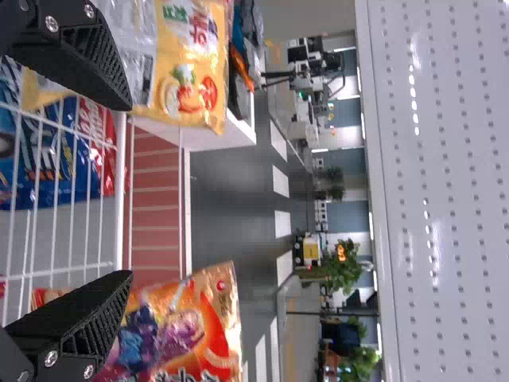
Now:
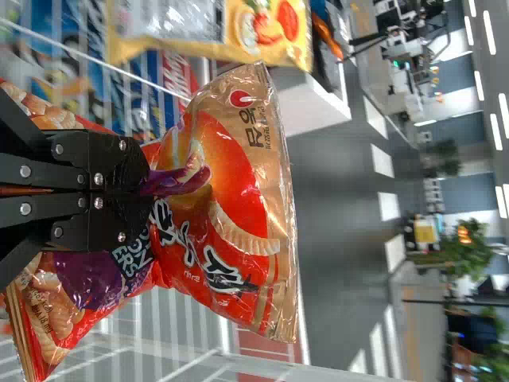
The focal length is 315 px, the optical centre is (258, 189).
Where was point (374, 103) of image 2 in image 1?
[279, 128]
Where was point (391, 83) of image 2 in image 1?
[295, 111]
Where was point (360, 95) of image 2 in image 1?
[267, 119]
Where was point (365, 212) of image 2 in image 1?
[261, 228]
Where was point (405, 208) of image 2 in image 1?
[296, 226]
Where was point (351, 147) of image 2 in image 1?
[254, 166]
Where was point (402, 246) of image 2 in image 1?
[291, 261]
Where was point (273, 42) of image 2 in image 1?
[193, 111]
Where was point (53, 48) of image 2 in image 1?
out of view
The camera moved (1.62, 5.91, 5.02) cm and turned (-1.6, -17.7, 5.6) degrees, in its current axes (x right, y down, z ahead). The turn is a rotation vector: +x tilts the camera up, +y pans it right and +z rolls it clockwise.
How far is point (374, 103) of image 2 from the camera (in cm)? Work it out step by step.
Match in image 1: (279, 128)
Lens distortion: small
Corrected for the turn = (279, 128) rotated by (1.6, 17.7, -5.6) degrees = (375, 107)
Parallax in y = 107 − 103 = 4 px, too small to triangulate
Depth by eye ≈ 594.8 cm
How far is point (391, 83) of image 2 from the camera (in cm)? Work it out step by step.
Match in image 1: (295, 111)
Lens distortion: small
Corrected for the turn = (295, 111) rotated by (1.6, 17.7, -5.6) degrees = (392, 86)
Parallax in y = 86 − 83 = 3 px, too small to triangulate
Depth by eye ≈ 649.3 cm
